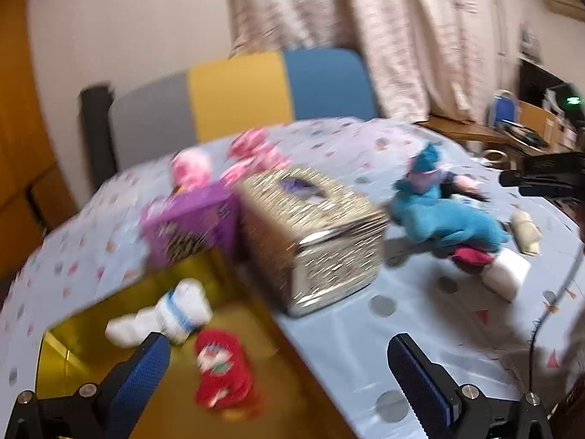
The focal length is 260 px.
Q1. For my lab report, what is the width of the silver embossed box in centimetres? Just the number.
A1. 15.3

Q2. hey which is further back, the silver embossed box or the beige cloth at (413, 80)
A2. beige cloth

